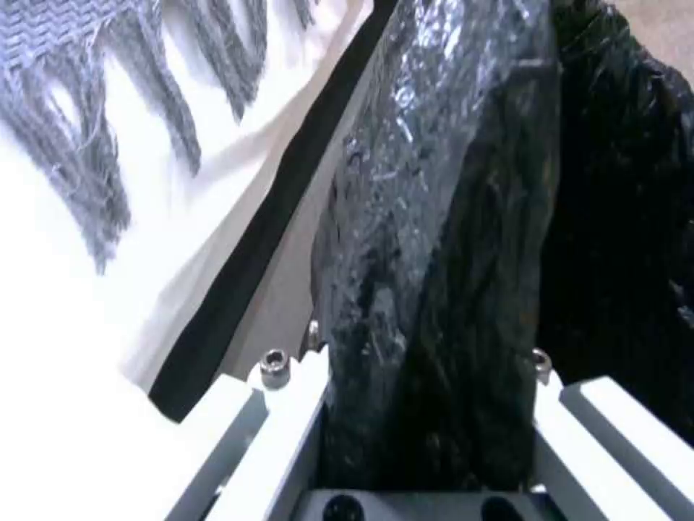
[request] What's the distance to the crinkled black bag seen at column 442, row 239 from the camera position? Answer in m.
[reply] 0.062 metres.
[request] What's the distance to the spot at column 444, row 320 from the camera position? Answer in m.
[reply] 0.065 metres.
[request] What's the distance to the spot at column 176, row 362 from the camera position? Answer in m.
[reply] 0.338 metres.
